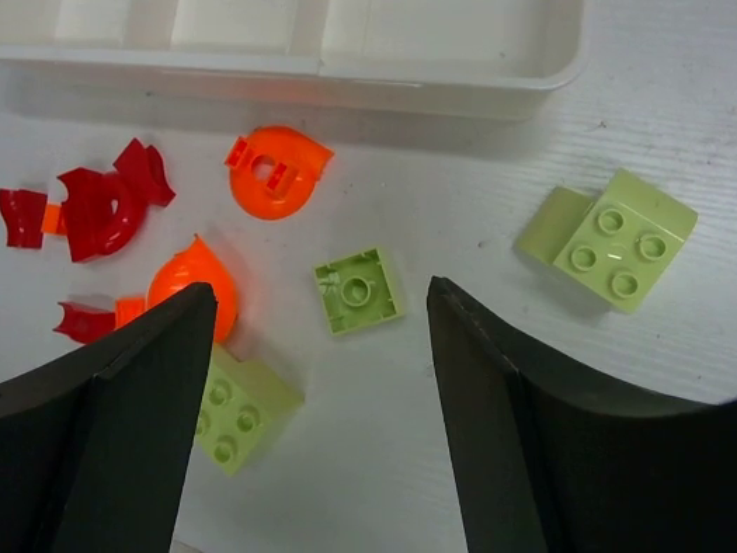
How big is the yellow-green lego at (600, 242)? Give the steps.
True size ≈ 4.3 cm
Opposite edges: (578, 279), (639, 178)
Size in pixels = √((639 − 578)² + (279 − 178)²) = 118 px
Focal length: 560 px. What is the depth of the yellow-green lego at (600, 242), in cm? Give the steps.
Distance = focal length × true size / size in pixels = 560 × 4.3 / 118 = 20.4 cm
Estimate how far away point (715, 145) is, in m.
0.226
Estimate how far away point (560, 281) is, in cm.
23.5
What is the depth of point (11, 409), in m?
0.067
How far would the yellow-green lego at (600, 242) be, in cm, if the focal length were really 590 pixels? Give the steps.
Distance = focal length × true size / size in pixels = 590 × 4.3 / 118 = 21.5 cm
